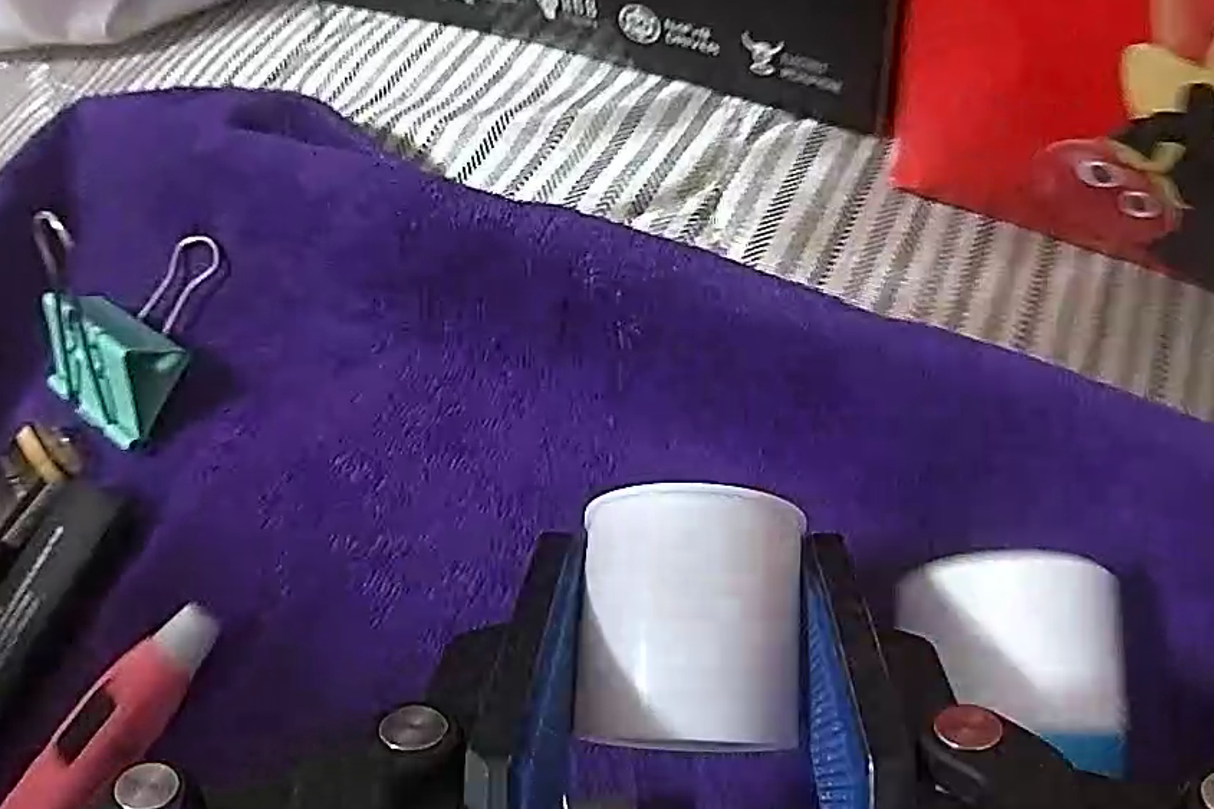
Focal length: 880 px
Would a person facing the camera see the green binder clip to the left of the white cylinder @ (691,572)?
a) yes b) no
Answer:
b
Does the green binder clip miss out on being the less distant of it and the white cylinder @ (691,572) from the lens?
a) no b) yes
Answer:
b
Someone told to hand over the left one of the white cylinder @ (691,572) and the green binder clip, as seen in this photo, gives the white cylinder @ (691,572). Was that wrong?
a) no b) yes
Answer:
b
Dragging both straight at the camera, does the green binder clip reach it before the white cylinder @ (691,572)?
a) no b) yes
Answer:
a
